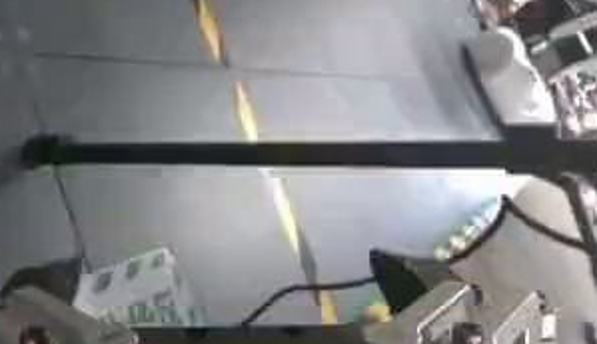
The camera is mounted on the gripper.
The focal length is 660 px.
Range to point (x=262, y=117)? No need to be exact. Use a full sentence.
The z-distance from the camera to point (x=262, y=117) is 4ft.
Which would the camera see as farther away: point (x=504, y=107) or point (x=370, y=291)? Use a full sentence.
Of the two, point (x=504, y=107) and point (x=370, y=291), the farther is point (x=504, y=107).
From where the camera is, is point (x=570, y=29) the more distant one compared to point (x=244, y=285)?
Yes.
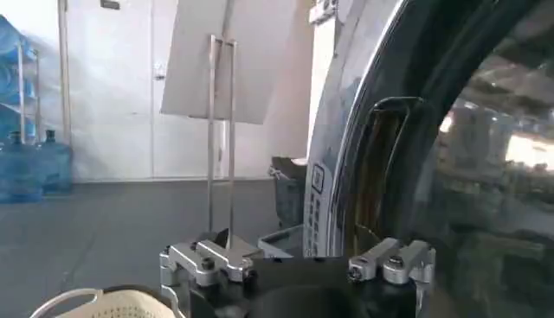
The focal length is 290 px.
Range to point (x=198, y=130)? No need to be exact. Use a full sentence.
The z-distance from the camera to point (x=198, y=130) is 11ft.
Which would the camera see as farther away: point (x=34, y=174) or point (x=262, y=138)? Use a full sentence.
Of the two, point (x=34, y=174) and point (x=262, y=138), the farther is point (x=262, y=138).
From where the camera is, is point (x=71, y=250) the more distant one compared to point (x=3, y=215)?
No.
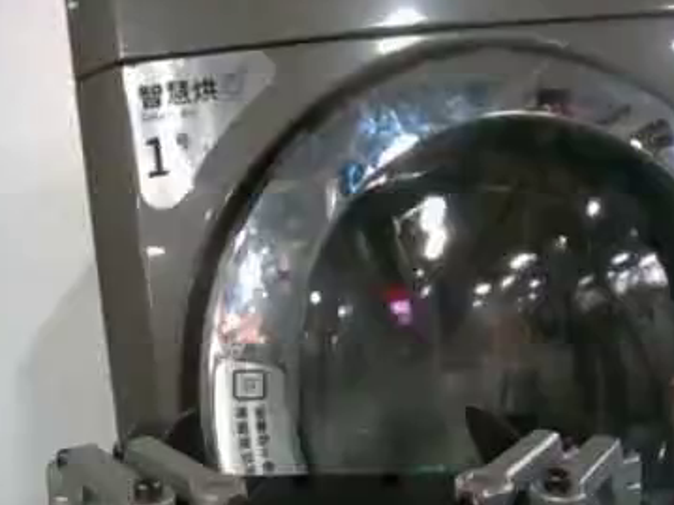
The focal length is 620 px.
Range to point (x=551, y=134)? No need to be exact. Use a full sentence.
The z-distance from the camera to point (x=551, y=134) is 2ft.
